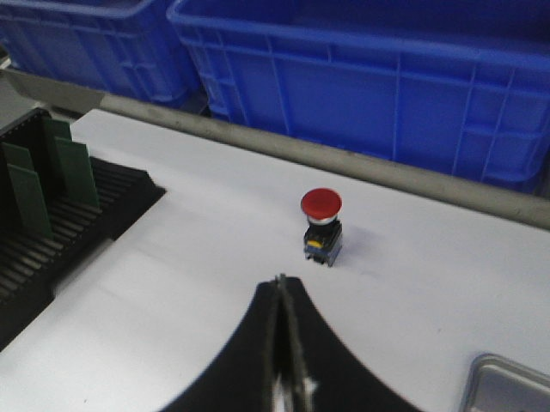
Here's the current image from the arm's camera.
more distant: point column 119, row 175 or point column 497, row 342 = Point column 119, row 175
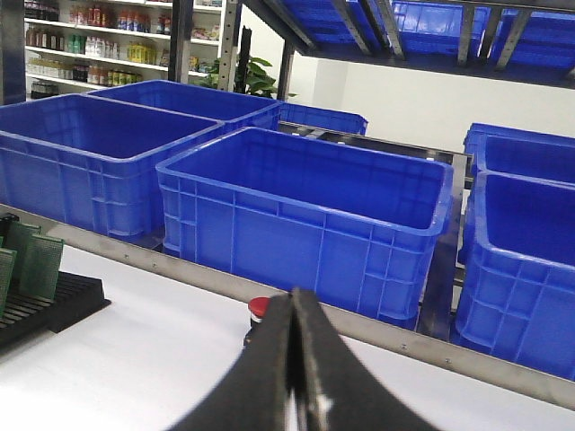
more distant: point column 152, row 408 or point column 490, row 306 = Point column 490, row 306
